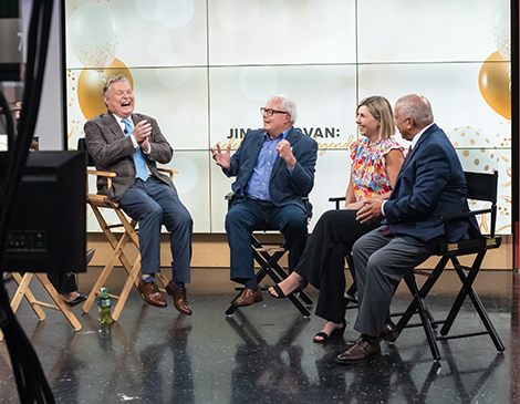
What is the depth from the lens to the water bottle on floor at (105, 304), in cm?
381.6
